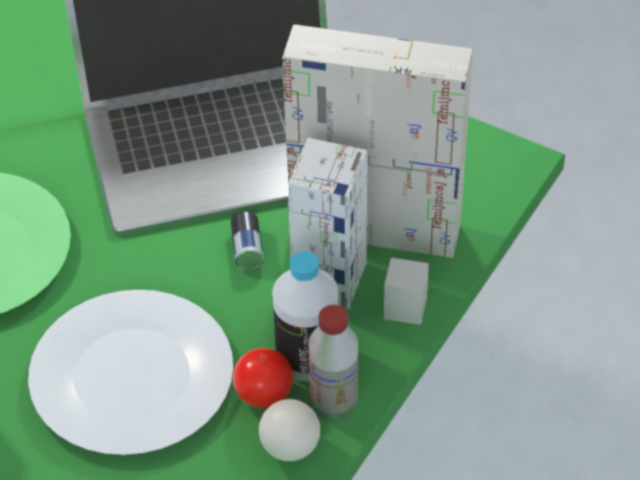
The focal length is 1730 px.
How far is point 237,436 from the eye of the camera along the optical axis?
6.097 ft

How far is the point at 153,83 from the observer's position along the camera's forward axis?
7.126 ft

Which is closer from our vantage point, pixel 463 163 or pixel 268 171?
pixel 463 163

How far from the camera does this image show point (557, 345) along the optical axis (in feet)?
9.811

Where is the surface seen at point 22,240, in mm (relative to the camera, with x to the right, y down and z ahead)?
(-350, 1, 2040)

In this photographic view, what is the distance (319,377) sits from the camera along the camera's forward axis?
1.817 metres

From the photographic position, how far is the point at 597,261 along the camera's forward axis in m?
3.113

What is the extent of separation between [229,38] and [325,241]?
1.271 ft

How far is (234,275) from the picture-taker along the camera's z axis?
2005 millimetres

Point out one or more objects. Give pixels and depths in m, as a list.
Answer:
- block (405, 291): 1.916 m
- box (388, 121): 1.871 m

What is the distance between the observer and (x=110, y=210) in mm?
2058

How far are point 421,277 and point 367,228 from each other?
0.393 feet

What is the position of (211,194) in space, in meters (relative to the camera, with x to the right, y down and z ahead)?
(-0.130, -0.054, 2.073)

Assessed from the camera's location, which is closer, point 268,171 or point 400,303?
point 400,303

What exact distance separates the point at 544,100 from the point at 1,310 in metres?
1.675

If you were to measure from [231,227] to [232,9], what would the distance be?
0.956 feet

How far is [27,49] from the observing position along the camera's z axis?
226.1 cm
